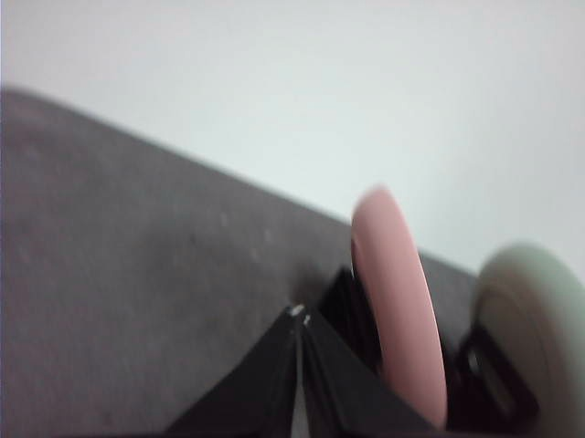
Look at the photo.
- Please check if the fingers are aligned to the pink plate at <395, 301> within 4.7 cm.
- no
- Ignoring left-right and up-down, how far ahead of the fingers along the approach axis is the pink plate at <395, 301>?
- 11.7 cm from the fingertips.
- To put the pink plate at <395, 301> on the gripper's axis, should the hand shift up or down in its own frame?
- Shift down.
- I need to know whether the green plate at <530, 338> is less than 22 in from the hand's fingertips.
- yes
